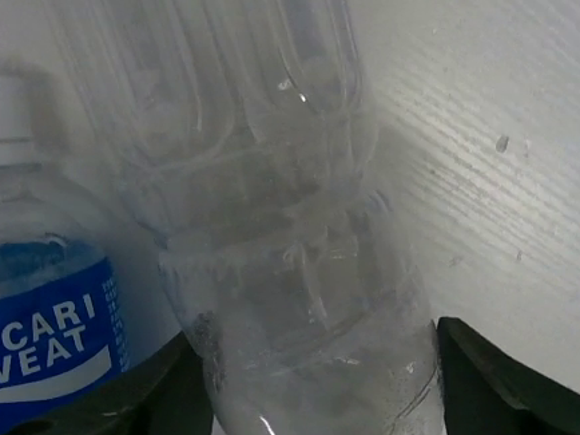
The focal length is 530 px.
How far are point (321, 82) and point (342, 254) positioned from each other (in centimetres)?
5.2

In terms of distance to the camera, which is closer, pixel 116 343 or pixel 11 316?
pixel 11 316

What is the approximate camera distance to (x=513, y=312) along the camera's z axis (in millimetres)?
167

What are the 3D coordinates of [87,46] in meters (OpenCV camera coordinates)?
(-0.058, -0.049, 0.160)

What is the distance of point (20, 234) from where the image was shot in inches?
5.26

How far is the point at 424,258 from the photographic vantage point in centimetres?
16.6

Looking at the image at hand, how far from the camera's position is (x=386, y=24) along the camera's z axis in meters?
0.152

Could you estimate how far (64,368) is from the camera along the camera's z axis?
130 mm

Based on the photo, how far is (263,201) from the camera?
0.528 ft

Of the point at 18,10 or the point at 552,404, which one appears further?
the point at 18,10

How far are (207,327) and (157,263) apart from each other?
0.041 meters

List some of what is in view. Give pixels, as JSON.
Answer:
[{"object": "clear bottle", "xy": [304, 364]}]

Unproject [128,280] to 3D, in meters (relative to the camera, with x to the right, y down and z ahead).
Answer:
(-0.052, 0.021, 0.174)

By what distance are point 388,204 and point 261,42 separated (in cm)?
6.0

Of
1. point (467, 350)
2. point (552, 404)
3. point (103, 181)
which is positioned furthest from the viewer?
point (103, 181)

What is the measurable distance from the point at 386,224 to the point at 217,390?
0.071m

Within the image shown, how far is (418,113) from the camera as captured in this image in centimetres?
15.6

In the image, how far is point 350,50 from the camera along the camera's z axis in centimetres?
15.3
